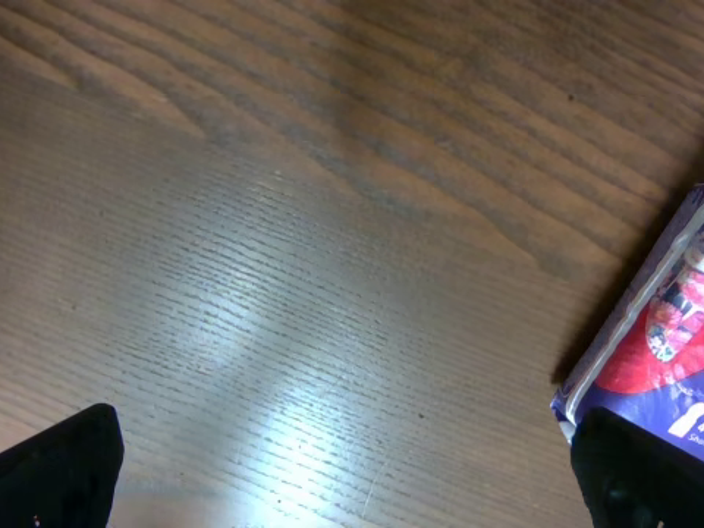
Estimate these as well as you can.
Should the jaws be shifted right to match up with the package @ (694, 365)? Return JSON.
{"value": true}
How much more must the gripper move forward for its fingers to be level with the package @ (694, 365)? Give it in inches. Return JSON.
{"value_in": 2.8}
